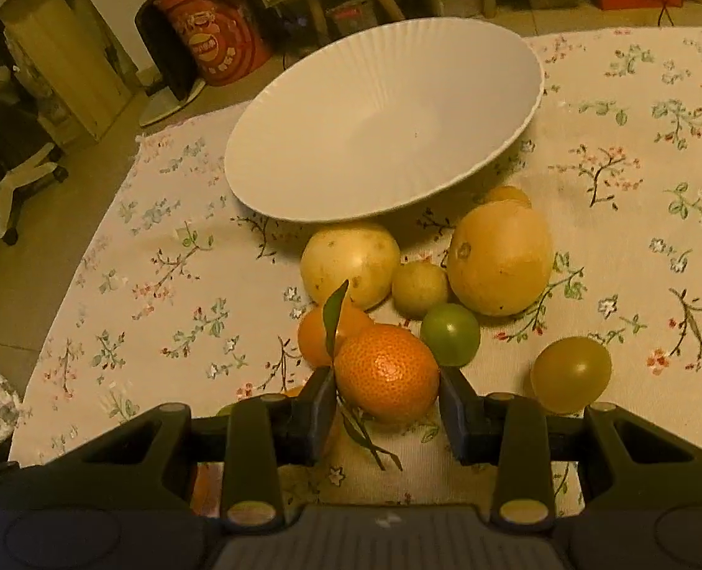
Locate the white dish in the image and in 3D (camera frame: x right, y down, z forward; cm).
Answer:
(297, 148), at (-3.8, -9.4, 31.1)

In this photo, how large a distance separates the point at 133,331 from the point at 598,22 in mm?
1086

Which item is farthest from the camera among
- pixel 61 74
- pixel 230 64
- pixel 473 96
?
pixel 61 74

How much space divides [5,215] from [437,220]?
6.023 ft

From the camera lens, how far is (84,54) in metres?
1.422

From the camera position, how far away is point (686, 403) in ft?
0.473

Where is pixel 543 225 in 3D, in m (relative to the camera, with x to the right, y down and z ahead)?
(0.082, -0.025, 0.184)

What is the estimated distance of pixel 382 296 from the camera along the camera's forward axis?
228 millimetres

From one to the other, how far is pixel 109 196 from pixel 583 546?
1.422m

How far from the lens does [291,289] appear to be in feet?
0.880

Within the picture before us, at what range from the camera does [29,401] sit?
11.93 inches

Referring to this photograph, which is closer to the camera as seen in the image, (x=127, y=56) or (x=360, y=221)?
(x=360, y=221)

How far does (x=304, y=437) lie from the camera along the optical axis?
0.096 m

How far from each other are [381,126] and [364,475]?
232 mm

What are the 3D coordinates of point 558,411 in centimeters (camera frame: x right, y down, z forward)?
(7.9, 4.9, 16.0)

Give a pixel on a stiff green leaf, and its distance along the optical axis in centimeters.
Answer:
[336, 316], 16.7 centimeters

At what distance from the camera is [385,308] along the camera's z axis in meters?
0.235

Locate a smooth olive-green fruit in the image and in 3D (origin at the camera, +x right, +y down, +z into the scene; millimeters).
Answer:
(571, 375), at (80, 34, 153)

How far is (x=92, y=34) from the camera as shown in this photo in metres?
1.458

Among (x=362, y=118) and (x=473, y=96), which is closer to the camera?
(x=473, y=96)
